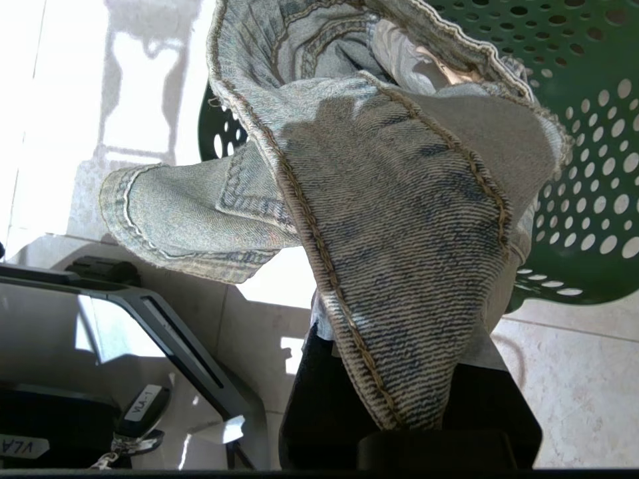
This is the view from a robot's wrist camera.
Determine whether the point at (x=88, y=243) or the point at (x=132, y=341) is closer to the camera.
The point at (x=132, y=341)
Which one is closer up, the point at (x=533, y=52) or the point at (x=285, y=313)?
The point at (x=533, y=52)
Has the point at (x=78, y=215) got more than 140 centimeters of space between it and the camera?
No
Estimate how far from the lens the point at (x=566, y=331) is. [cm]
61.6 centimeters
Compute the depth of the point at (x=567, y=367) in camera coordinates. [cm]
61.7 centimeters
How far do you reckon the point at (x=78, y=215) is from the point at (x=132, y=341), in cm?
33.0 centimeters
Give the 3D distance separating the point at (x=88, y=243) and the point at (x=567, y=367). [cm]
73.7 centimeters
